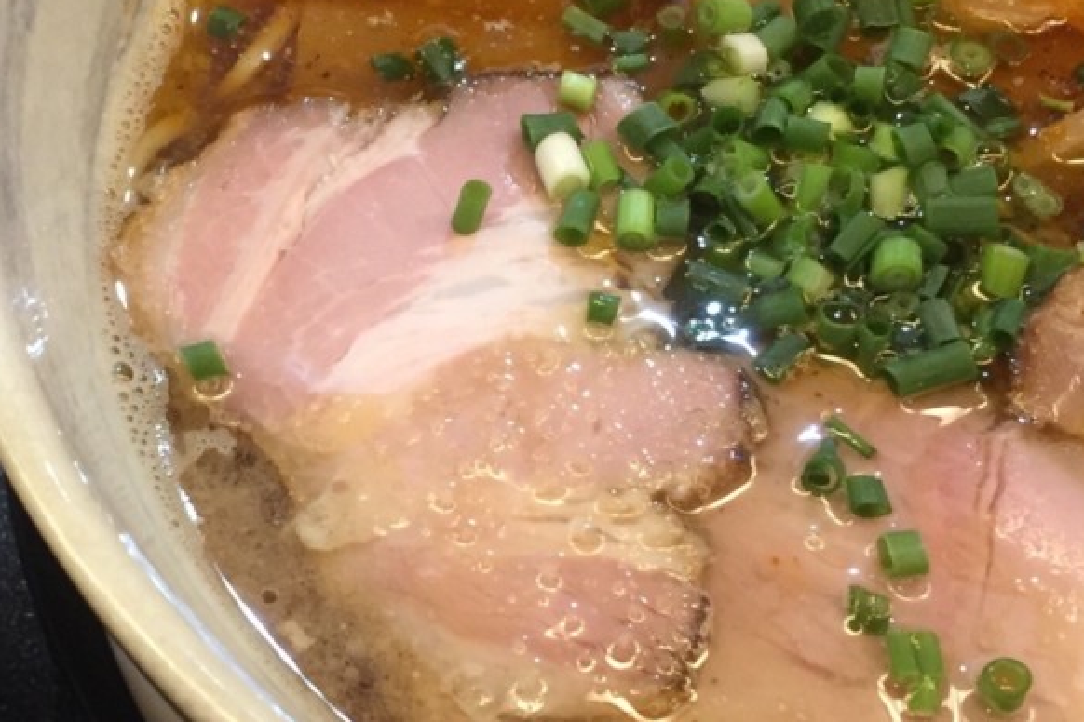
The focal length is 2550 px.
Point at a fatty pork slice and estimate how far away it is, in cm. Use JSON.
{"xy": [453, 415], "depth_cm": 33.2}
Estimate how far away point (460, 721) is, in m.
0.31
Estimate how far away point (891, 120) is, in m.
0.36
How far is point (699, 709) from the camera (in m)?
0.32
